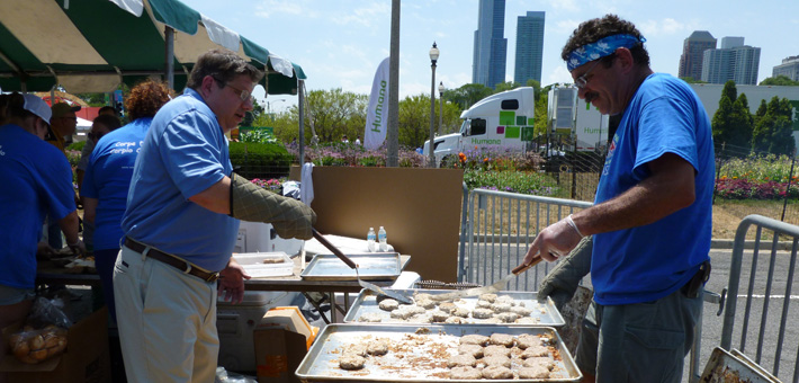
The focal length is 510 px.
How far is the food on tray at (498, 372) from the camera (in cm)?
172.0
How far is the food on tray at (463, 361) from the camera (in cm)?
183.6
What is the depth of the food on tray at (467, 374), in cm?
172.8
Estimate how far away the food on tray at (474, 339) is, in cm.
202.3
